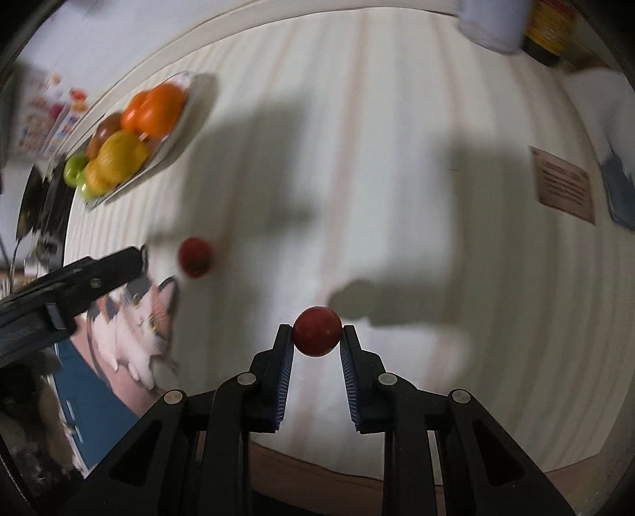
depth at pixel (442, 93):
13.3 cm
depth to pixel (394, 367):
13.7 cm
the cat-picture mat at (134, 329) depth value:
21.3 cm
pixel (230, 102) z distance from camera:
18.9 cm
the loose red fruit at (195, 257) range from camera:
15.5 cm
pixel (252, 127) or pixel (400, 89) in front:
pixel (400, 89)
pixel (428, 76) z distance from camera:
13.6 cm
